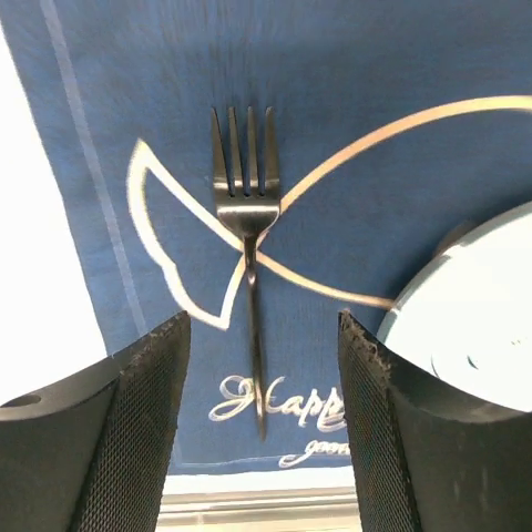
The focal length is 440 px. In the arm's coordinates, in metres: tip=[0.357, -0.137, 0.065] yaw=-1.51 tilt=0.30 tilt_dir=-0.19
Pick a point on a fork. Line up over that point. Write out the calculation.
Fork: pixel (246, 202)
Spot straight below the gripper: (257, 244)
Error right in the picture ≈ -0.005 m
Error up in the picture ≈ 0.021 m
Picture right, in the arm's axes = (cos(yaw), sin(yaw)) = (cos(-1.51), sin(-1.51)) = (0.061, -0.998)
Picture up, in the arm's axes = (-sin(yaw), cos(yaw)) = (0.998, 0.061)
Move = error right × picture right + error up × picture up = -0.005 × (0.061, -0.998) + 0.021 × (0.998, 0.061) = (0.021, 0.006) m
New position = tip + move = (0.357, -0.137) + (0.021, 0.006) = (0.378, -0.131) m
Length of the move = √(0.021² + 0.006²) = 0.022 m
Lined up already (within 0.02 m)? 0.022 ≥ 0.02, so no
